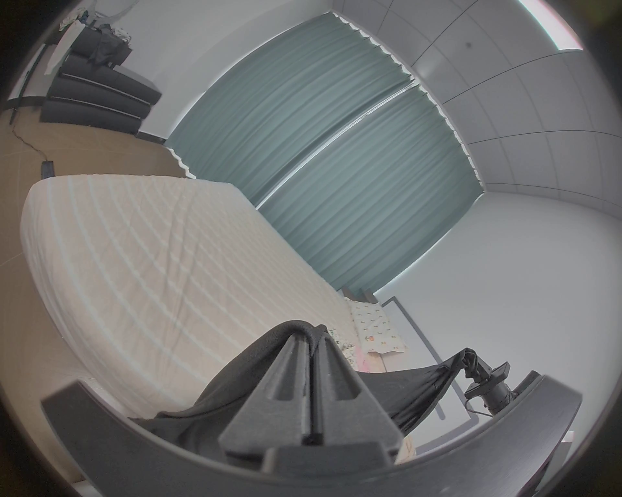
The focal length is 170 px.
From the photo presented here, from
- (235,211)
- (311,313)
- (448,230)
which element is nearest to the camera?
(311,313)

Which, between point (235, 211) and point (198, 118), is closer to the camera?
point (235, 211)

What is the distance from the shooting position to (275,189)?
1746 millimetres

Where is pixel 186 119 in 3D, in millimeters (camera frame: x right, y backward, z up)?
(-1558, -1475, 1617)

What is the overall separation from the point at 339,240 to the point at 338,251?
143mm

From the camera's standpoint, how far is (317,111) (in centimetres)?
149.7

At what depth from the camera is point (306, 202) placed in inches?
70.72

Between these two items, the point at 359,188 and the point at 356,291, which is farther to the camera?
the point at 356,291

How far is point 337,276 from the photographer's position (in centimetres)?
206.7

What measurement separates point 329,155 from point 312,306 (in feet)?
4.92

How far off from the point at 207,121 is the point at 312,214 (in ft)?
5.64

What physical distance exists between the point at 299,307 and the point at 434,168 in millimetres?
2178

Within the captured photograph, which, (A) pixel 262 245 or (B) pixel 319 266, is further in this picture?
(B) pixel 319 266

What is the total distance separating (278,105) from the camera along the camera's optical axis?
1.48m

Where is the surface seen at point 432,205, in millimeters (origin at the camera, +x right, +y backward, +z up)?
(1519, -1778, 528)

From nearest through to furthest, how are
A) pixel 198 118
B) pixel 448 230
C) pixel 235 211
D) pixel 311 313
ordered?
1. pixel 311 313
2. pixel 235 211
3. pixel 198 118
4. pixel 448 230

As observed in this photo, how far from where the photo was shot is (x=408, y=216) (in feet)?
5.99

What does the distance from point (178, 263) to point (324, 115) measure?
6.247 feet

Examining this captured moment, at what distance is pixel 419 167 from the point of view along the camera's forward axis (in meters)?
1.65

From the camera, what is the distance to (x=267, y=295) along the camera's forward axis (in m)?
0.76

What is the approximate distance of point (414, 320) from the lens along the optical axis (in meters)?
1.36

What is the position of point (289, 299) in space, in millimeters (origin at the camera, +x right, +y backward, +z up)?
(-116, -892, -280)

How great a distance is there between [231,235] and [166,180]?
439 millimetres
